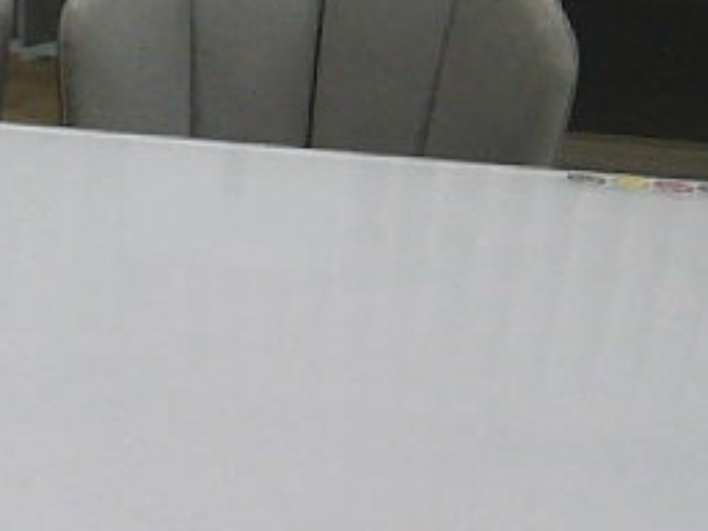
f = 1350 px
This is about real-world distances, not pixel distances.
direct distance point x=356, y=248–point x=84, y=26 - 22.2in.
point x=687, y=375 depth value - 25.5in.
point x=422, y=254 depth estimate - 30.0in.
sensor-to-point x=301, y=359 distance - 24.2in.
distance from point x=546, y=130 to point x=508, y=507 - 29.1in.
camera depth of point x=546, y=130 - 47.9in.
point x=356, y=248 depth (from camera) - 29.7in.
